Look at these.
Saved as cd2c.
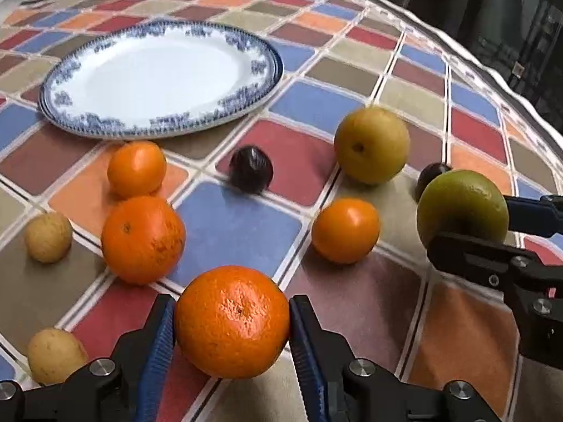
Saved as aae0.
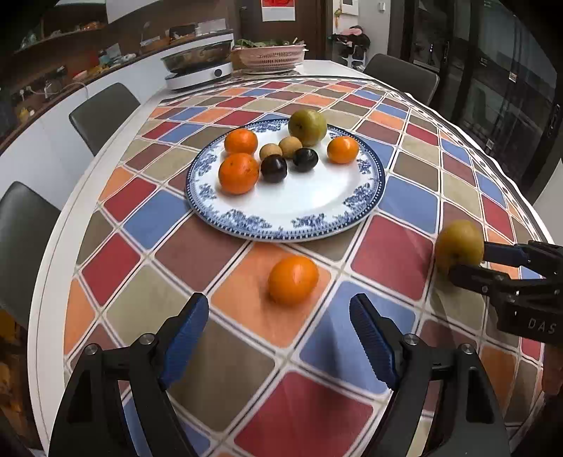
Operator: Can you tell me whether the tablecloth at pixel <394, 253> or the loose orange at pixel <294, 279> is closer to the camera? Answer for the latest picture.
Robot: The loose orange.
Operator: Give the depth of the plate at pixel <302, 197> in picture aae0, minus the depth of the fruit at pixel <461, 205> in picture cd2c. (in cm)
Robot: 7.3 cm.
